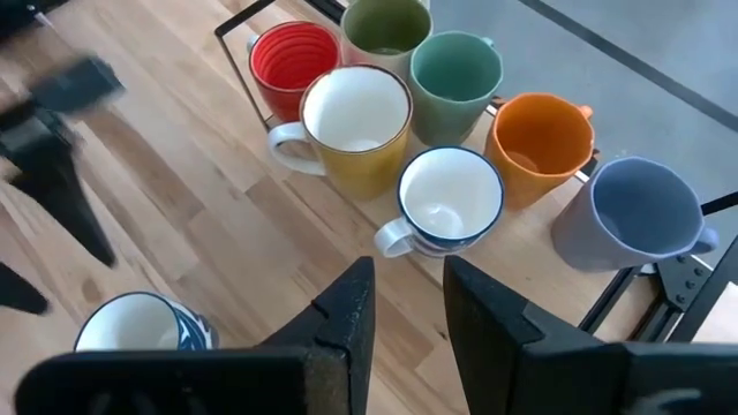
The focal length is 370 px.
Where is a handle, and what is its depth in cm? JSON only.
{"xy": [393, 235], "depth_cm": 29.6}
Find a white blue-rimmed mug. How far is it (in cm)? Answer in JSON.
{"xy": [450, 188], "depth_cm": 35.6}
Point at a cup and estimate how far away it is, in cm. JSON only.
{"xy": [142, 322], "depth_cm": 33.4}
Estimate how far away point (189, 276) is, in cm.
42.7
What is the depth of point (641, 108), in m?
1.527
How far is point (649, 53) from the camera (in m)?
1.634
